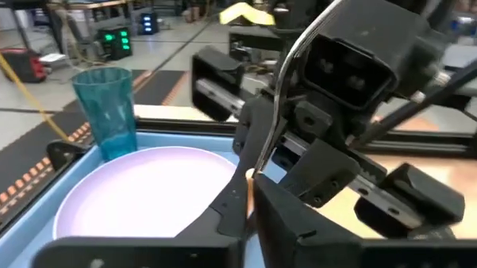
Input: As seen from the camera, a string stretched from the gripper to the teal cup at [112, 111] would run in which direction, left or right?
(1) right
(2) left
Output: 2
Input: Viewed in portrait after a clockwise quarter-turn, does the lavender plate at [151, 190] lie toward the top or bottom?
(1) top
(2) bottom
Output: 1
